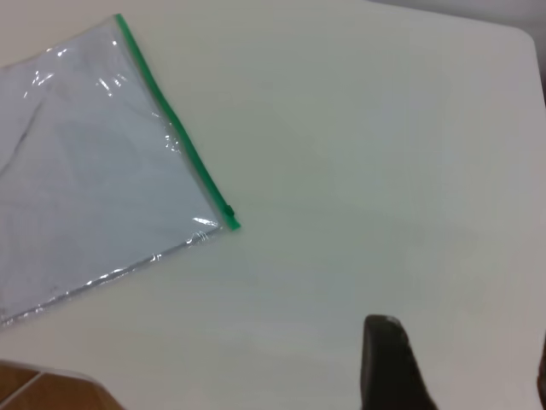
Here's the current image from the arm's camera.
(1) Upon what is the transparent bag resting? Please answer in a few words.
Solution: On a white surface
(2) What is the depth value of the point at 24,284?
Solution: 48.9 cm, roughly.
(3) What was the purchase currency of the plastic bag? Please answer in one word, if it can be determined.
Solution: Indeterminable
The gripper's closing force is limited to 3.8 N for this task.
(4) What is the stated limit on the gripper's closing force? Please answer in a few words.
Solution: 3.8 N
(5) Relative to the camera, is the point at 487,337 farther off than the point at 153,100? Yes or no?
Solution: No
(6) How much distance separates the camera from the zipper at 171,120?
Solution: Its depth is about 60.6 cm.
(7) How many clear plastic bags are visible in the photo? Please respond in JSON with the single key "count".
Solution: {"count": 1}
